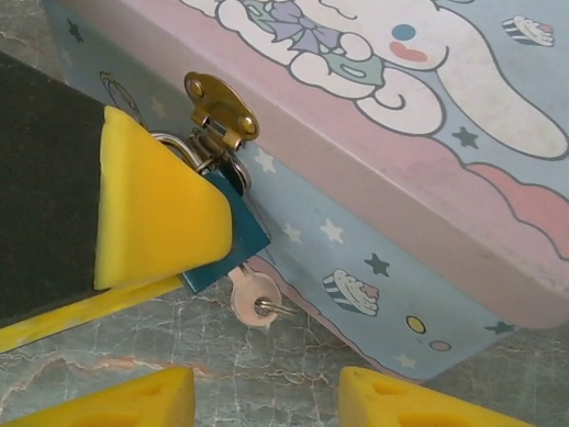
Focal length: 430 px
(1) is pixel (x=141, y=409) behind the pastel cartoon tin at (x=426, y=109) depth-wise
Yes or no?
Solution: no
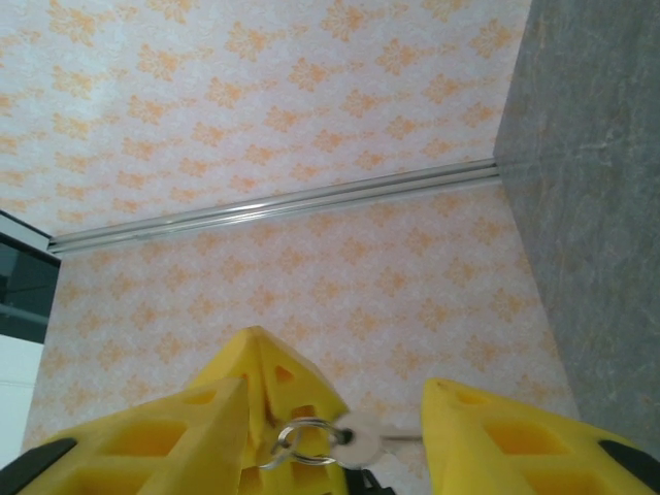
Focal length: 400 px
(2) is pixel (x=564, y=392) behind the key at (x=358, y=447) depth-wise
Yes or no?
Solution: yes
